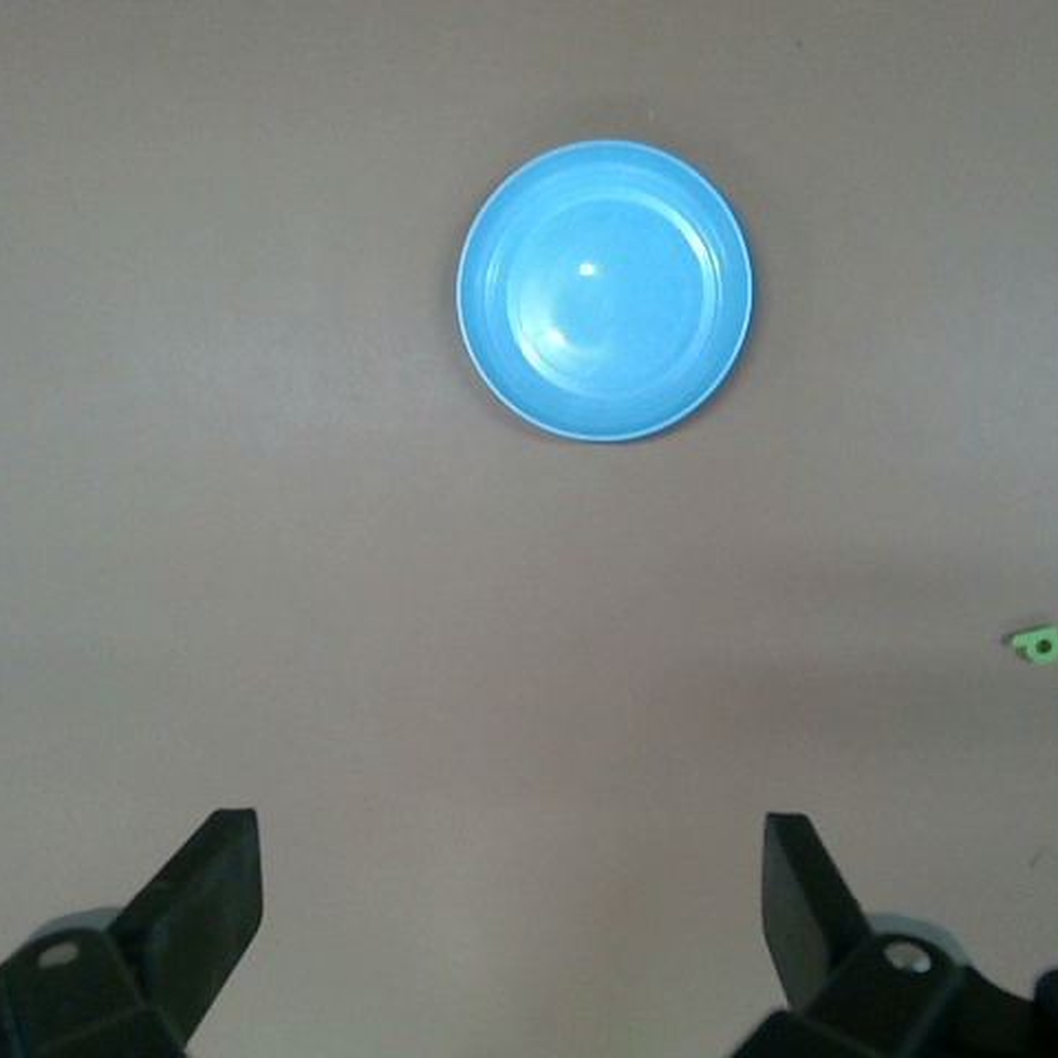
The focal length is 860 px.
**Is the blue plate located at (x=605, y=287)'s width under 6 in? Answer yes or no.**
no

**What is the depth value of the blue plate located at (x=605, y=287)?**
About 59.1 cm from the camera.

